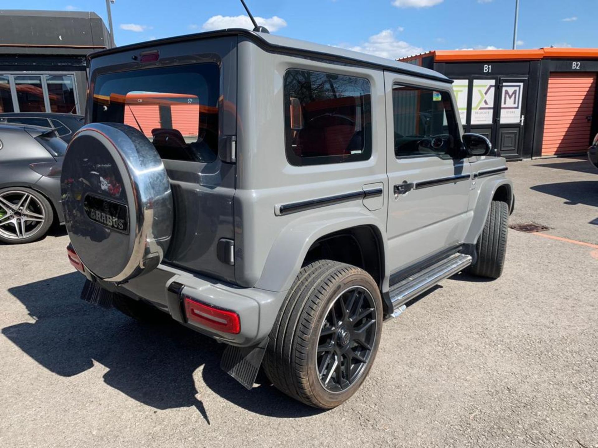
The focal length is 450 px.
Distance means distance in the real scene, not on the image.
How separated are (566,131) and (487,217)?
1220cm

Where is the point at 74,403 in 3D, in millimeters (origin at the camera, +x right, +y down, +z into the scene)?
(-1311, 1047, 2619)

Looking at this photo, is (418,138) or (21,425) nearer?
(21,425)

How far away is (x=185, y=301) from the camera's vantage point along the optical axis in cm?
219

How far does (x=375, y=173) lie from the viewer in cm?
283

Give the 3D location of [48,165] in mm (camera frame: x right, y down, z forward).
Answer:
(-3225, -761, 5777)

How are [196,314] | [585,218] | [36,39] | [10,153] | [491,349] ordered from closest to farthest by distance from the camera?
[196,314], [491,349], [10,153], [585,218], [36,39]

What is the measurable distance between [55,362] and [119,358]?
413 millimetres

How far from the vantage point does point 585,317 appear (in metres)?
3.67

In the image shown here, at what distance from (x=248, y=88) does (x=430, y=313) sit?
8.44 feet

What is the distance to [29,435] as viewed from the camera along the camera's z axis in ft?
7.70

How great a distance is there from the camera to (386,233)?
118 inches

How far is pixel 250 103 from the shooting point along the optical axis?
2088 millimetres

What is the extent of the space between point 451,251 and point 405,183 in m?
1.25

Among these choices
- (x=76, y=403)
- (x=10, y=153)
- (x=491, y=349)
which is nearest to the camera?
(x=76, y=403)

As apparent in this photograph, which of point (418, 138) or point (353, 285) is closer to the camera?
point (353, 285)

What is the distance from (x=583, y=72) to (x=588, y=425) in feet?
47.6

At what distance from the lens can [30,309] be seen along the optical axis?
3.83 meters

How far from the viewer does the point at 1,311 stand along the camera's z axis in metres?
3.79

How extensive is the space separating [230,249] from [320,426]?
3.63 ft

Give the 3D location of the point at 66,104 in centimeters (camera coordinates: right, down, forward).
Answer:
(-747, -385, 1442)

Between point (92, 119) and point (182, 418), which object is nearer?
point (182, 418)

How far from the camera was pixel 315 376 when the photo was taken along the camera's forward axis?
2.34 metres
